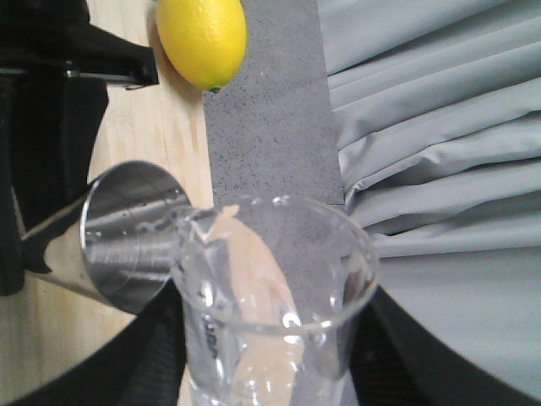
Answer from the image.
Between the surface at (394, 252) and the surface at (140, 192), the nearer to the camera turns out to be the surface at (140, 192).
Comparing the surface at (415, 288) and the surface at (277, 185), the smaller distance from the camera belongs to the surface at (277, 185).
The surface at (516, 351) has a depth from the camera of 50.9 cm.
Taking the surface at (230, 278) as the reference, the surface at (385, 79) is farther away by 47.7 cm.
